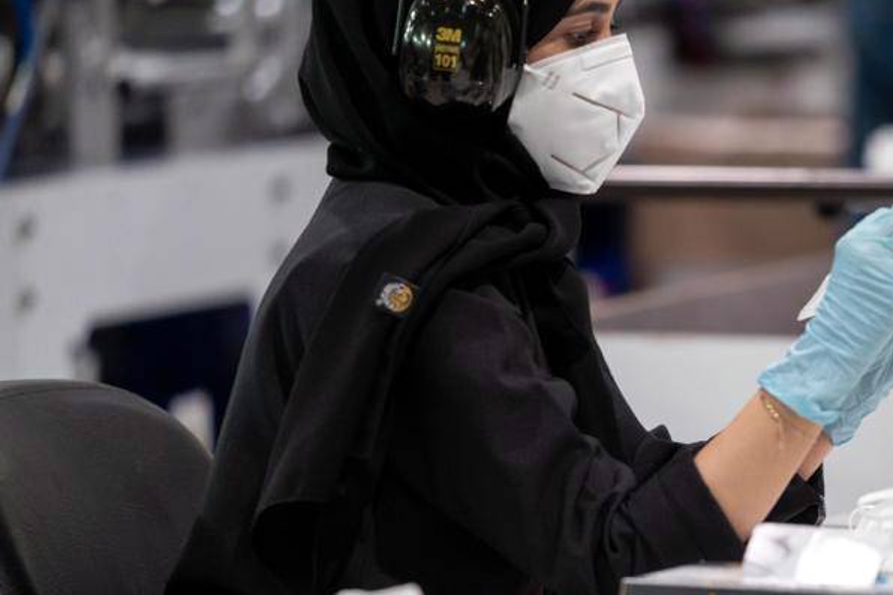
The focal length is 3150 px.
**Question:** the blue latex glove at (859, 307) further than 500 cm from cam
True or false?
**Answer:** False.

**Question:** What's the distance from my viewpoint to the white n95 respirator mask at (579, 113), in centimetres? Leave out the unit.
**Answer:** 235

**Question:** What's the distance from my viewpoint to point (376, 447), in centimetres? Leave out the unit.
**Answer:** 224

